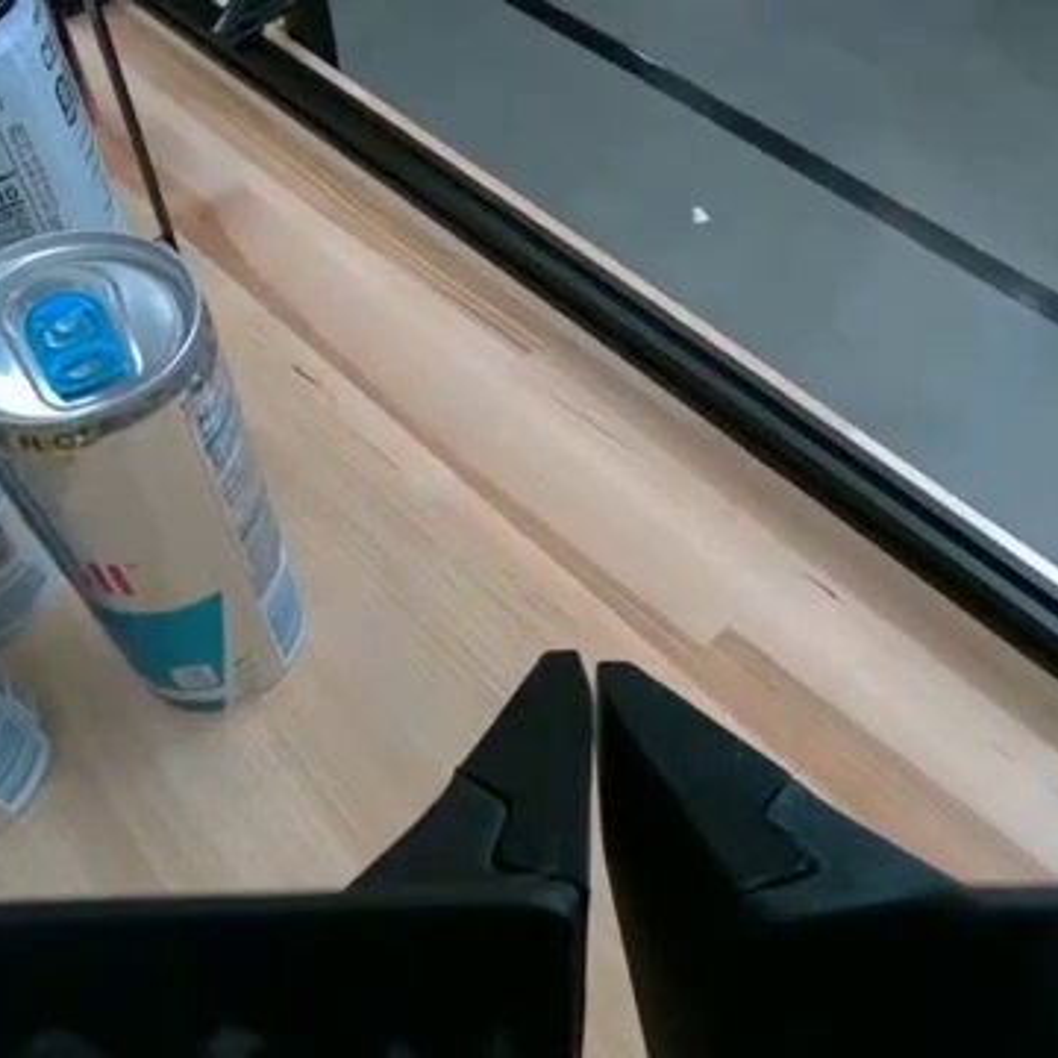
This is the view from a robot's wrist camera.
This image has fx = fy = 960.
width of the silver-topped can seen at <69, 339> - 4.9 cm
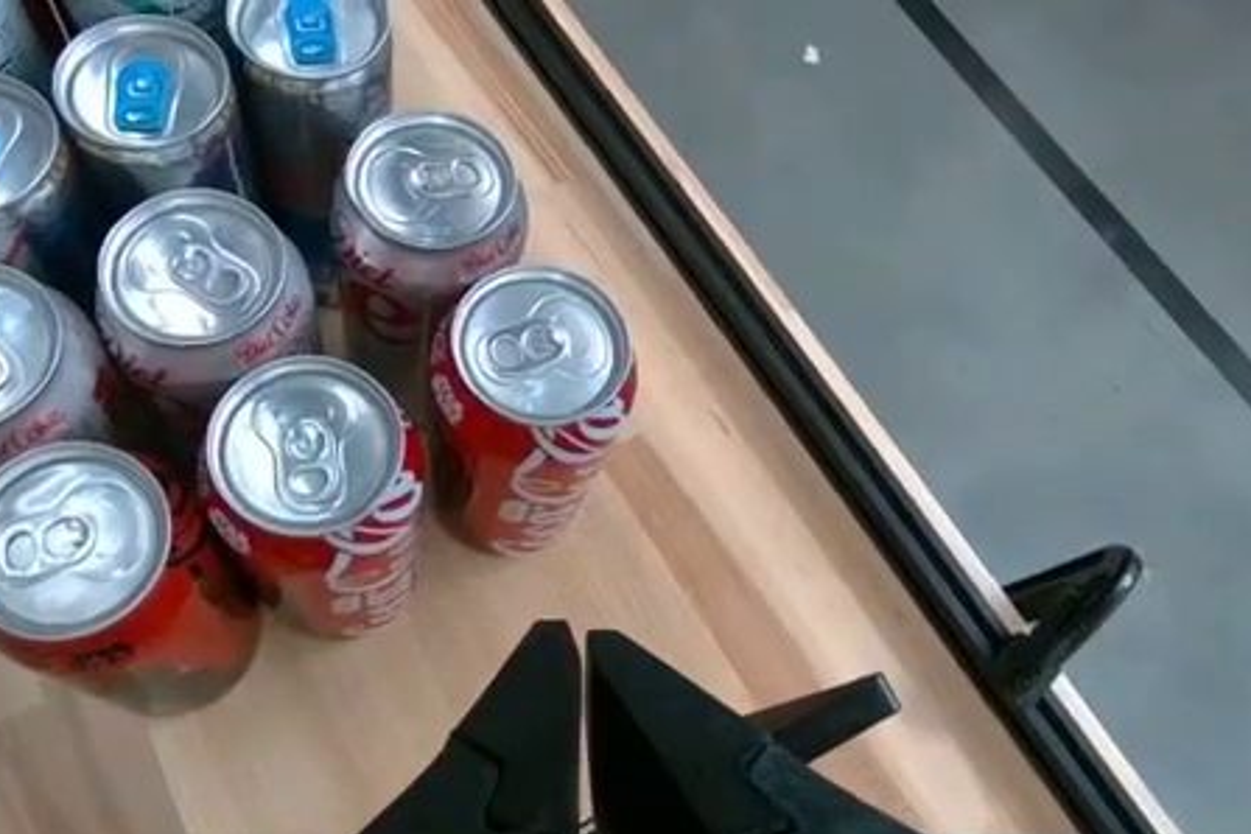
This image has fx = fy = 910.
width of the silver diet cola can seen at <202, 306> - 6.1 cm
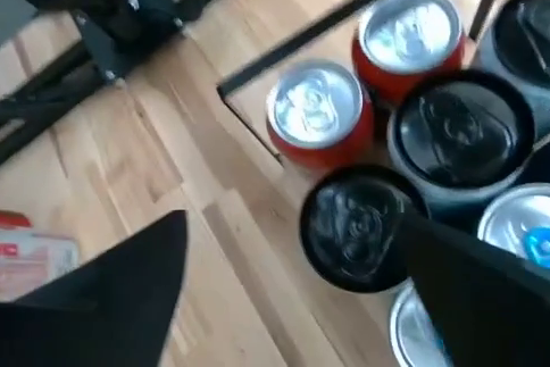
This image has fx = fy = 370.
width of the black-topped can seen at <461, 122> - 5.5 cm
